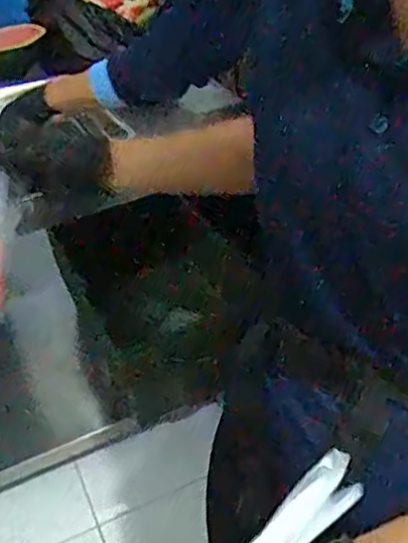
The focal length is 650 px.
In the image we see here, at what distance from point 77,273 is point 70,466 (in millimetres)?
495

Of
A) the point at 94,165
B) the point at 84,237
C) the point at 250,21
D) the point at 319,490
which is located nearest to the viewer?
the point at 319,490

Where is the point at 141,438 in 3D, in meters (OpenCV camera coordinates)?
(-0.159, 0.422, 1.664)

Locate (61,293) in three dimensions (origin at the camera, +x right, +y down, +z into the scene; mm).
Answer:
(-378, 57, 1720)

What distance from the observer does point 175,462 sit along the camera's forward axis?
159.7 cm

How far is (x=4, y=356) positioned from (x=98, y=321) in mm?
337

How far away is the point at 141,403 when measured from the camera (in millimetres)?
1697

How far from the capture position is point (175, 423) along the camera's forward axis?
163.2 centimetres

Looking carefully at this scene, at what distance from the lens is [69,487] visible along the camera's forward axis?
5.414 ft

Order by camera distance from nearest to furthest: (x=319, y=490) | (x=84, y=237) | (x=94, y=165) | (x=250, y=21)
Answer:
(x=319, y=490) < (x=250, y=21) < (x=94, y=165) < (x=84, y=237)

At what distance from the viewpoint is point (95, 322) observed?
1.70 metres

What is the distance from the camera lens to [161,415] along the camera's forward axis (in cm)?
166.2

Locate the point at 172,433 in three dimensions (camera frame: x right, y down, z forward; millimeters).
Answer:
(-78, 401, 1630)

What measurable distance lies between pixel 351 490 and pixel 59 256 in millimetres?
1280

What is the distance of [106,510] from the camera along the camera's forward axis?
159.1 centimetres

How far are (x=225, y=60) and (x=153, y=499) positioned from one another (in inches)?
40.31

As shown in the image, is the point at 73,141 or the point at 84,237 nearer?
the point at 73,141

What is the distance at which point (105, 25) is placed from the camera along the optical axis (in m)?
1.34

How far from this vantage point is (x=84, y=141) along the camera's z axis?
133.2 centimetres

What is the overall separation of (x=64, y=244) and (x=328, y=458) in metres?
1.26

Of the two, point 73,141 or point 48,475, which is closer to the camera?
point 73,141

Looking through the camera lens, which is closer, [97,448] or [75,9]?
[75,9]

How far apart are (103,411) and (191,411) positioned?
268 mm
